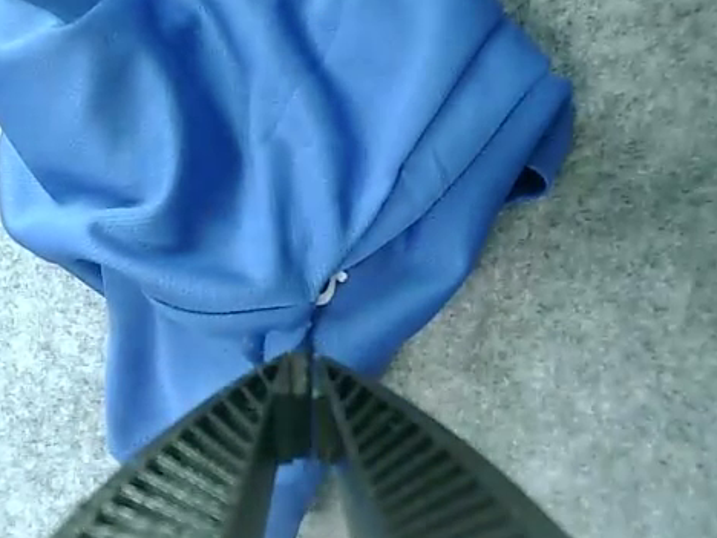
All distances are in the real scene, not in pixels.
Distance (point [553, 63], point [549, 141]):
3 cm
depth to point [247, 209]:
18 cm
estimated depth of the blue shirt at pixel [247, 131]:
19 cm
